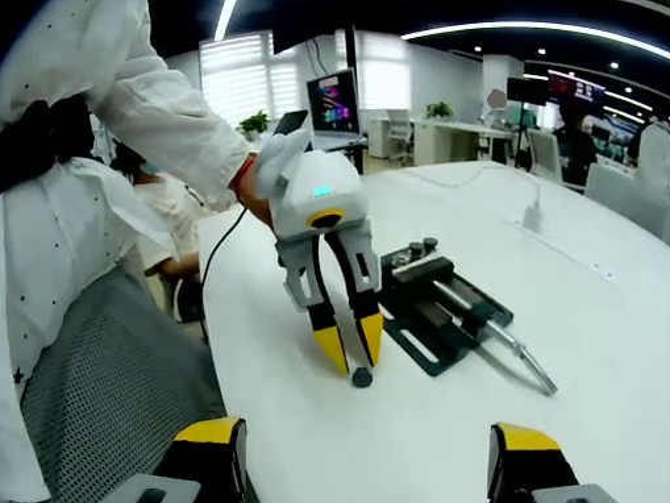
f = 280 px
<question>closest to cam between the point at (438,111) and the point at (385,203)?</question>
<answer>point at (385,203)</answer>
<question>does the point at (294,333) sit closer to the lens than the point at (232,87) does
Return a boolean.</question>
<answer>true</answer>
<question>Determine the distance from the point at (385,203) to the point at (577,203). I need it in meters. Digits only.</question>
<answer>0.667</answer>
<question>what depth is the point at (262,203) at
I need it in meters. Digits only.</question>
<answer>0.268</answer>
